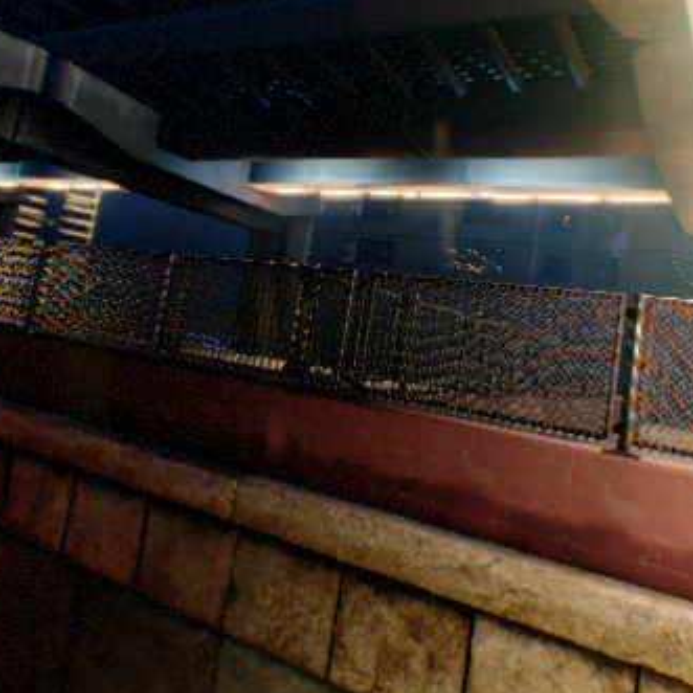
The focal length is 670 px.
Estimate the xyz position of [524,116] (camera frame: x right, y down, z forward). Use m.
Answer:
(4.88, -6.34, 17.47)

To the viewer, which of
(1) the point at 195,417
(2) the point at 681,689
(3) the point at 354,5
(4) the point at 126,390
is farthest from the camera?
(3) the point at 354,5

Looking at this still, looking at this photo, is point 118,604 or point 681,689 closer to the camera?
point 681,689

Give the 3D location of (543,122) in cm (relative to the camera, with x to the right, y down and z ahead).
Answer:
(531, -606, 1719)

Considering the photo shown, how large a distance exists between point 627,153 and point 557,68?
3.14 metres

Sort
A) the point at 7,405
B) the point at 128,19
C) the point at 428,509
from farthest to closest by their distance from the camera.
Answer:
1. the point at 128,19
2. the point at 7,405
3. the point at 428,509

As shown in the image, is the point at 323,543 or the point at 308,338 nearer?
the point at 323,543

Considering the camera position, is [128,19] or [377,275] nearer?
[377,275]

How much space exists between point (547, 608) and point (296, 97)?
19.7 metres

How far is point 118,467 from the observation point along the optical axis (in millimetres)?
7431

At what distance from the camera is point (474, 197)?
25.6 metres

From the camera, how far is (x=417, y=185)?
25118mm

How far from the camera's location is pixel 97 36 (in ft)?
71.7

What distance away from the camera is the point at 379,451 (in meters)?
6.22

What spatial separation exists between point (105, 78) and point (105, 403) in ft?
60.4

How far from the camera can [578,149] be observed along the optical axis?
1796 centimetres

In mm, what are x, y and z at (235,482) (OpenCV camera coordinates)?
(-1034, 1242, 6611)

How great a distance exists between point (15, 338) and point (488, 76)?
14.0 meters

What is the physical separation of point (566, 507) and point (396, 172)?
71.8 ft

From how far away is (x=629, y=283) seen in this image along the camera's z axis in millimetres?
35620

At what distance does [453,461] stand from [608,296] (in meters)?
1.90

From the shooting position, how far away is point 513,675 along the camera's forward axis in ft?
17.4

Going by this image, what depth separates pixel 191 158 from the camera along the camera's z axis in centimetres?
2635
